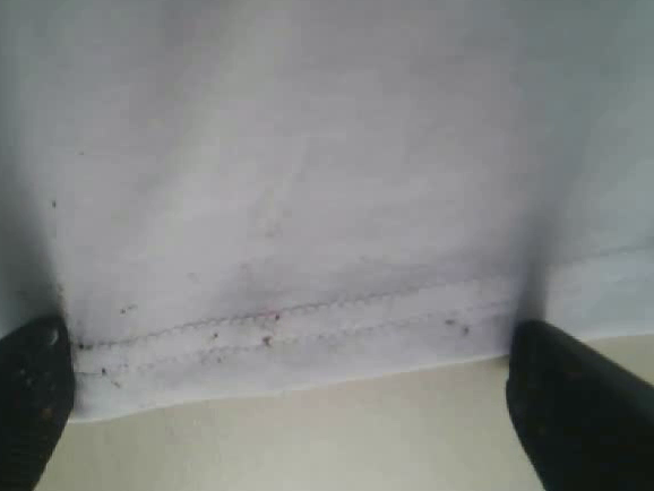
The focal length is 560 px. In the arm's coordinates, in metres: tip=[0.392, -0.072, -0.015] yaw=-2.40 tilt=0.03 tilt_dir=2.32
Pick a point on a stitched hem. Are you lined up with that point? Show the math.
Stitched hem: at (293, 324)
Going straight down, the gripper lands at: (288, 337)
Offset right in the picture: about 0.001 m
Offset up in the picture: about 0.003 m
Picture right, in the arm's axes = (cos(yaw), sin(yaw)) = (cos(-2.40), sin(-2.40)) = (-0.737, -0.675)
Picture up, in the arm's axes = (-sin(yaw), cos(yaw)) = (0.675, -0.737)
Move = offset right * picture right + offset up * picture up = 0.001 * (-0.737, -0.675) + 0.003 * (0.675, -0.737) = (0.001, -0.003) m
Goal = tip + move = (0.392, -0.072) + (0.001, -0.003) = (0.393, -0.075) m
Length of the move = sqrt(0.001^2 + (-0.003)^2) = 0.003 m
Lined up (within 0.02 m)? 0.003 < 0.02, so yes
